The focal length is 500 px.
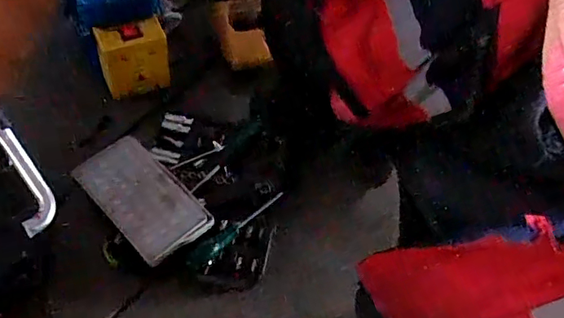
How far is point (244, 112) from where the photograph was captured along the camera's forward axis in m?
0.912

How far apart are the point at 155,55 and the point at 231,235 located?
0.334 meters

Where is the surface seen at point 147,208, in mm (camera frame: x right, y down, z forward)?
(-203, 74, 746)

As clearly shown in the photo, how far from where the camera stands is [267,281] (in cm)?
73.7

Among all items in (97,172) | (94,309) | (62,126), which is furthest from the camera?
(62,126)

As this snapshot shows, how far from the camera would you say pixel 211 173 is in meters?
0.827

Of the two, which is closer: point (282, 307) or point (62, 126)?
point (282, 307)

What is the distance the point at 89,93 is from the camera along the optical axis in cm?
85.4

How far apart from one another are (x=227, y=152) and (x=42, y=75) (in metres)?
0.323

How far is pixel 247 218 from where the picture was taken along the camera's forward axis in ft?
2.575

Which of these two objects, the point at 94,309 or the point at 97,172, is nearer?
the point at 94,309

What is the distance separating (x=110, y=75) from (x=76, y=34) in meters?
0.088

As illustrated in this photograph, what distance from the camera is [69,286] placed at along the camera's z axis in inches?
27.62

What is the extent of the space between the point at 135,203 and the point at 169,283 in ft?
0.426

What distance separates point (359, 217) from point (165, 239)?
0.970ft

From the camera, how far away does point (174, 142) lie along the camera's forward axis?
84.7 centimetres

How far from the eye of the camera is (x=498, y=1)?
0.667 ft

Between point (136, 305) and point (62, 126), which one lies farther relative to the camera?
point (62, 126)

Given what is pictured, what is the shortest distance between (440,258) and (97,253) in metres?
0.615

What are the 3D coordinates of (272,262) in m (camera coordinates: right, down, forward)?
(-0.014, 0.157, 0.750)

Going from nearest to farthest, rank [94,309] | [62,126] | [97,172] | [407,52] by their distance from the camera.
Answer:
1. [407,52]
2. [94,309]
3. [97,172]
4. [62,126]

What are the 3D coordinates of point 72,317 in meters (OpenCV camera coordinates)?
(-0.287, 0.216, 0.678)

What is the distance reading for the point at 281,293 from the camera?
2.396 feet
